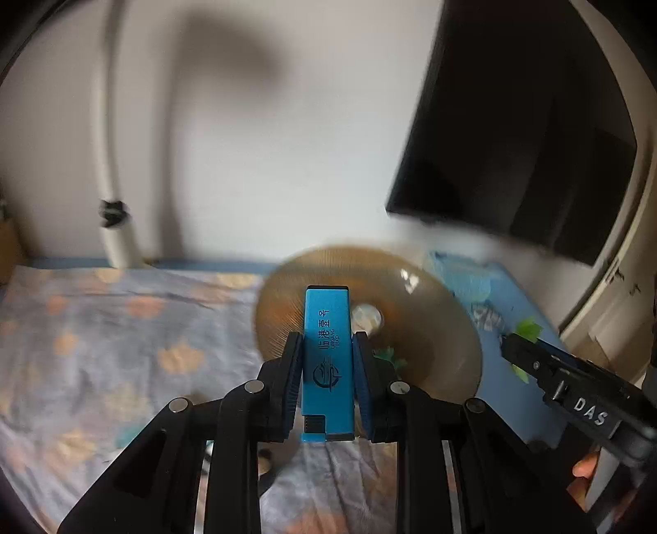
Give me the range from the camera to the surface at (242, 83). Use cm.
22.4 cm
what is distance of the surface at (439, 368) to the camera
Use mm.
267 mm
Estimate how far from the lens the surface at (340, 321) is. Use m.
0.115 m
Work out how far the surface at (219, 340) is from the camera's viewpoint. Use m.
0.272 m
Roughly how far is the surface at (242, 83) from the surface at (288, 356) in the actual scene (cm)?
30.1 cm
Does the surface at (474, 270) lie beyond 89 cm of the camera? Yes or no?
no
